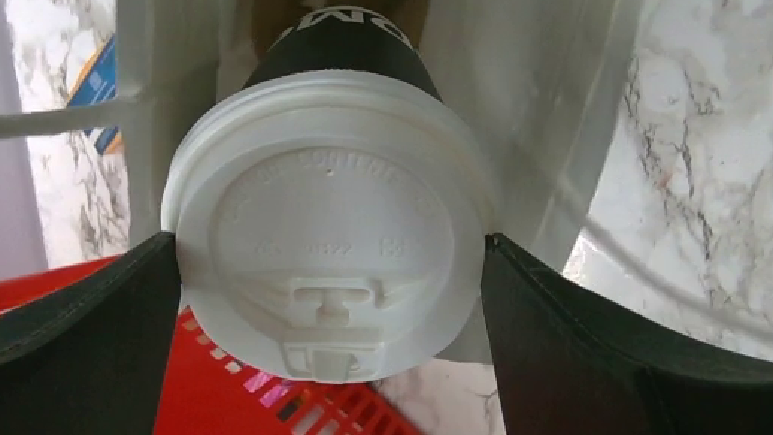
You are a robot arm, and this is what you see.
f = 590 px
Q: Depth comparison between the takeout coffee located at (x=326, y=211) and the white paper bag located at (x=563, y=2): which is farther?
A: The white paper bag.
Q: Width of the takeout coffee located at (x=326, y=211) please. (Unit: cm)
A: Roughly 8.2 cm.
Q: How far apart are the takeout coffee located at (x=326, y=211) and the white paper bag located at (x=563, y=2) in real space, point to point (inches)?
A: Roughly 10.7 in.
